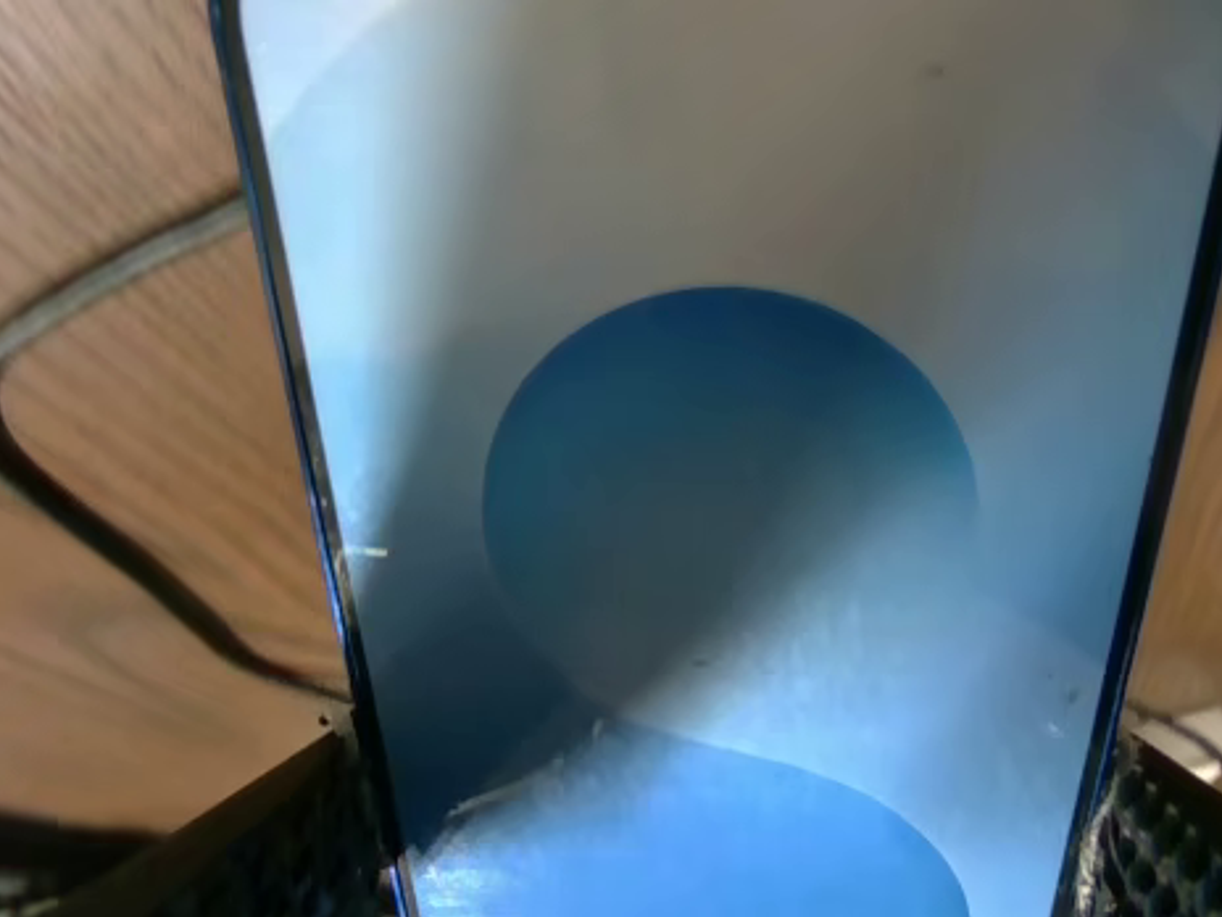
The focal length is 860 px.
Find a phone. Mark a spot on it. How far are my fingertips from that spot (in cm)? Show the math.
Where the fingertips would meet: pixel (729, 779), depth ≈ 9.5 cm
Phone: pixel (746, 272), depth ≈ 6.5 cm
Ahead = object depth - fingertip depth = 6.5 - 9.5 = -3.0 cm
Right of the fingertips ≈ 0.2 cm
Down from the fingertips ≈ -4.9 cm
Total distance = sqrt(ahead^2 + right^2 + down^2) = sqrt((-3.0)^2 + 0.2^2 + (-4.9)^2) = 5.7 cm
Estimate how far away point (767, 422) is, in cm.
6.9
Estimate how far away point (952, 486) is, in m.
0.071
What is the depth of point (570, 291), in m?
0.066
